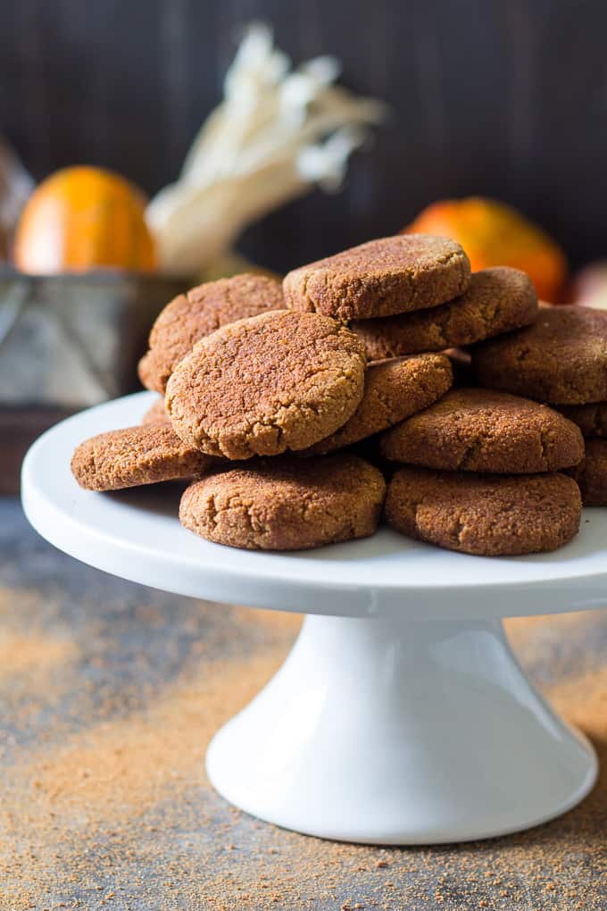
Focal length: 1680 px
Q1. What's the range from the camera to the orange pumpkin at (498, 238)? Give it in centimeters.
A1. Roughly 80.8cm

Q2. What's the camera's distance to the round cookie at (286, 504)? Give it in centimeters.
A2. Roughly 43.8cm

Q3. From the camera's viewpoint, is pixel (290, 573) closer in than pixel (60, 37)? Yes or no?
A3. Yes

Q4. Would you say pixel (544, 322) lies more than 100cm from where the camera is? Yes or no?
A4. No

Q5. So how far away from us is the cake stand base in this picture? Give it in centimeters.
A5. Roughly 51.1cm

